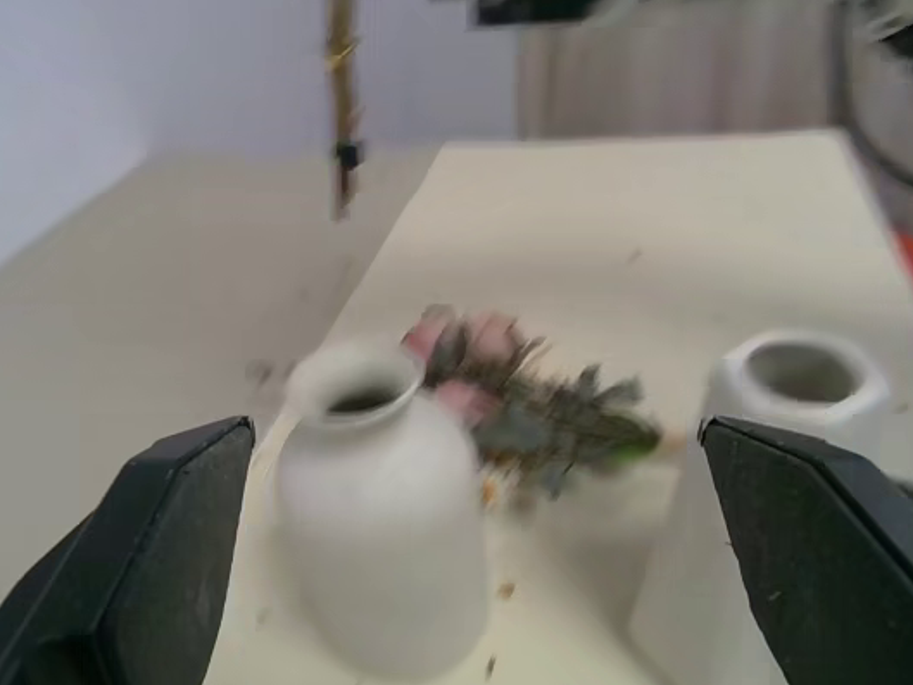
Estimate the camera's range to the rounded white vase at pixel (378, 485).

22.5 cm

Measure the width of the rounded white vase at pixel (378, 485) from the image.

7.2 cm

